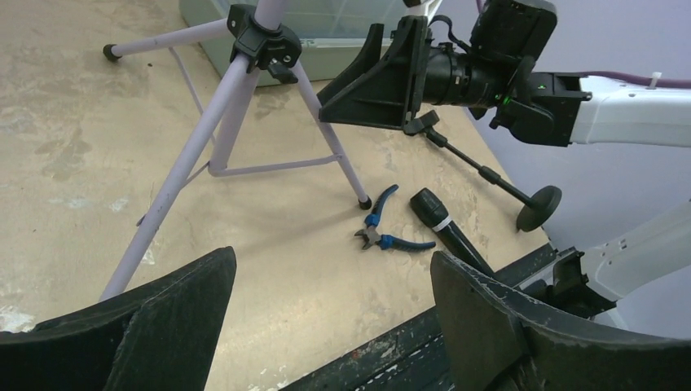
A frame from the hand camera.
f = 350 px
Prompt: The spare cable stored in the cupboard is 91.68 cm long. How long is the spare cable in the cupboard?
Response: 91.68 cm

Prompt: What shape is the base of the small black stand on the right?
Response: Round

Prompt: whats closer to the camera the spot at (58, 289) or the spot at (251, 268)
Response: the spot at (58, 289)

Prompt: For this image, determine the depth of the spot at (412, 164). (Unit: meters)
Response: 0.680 m

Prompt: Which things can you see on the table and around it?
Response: Tripod, pliers, microphone, small black stand, another robot arm

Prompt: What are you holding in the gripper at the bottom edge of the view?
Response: Nothing

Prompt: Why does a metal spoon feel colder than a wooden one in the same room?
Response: Metal conducts heat away from your hand faster than wood does.

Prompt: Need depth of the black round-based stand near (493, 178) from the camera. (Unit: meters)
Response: 0.720 m

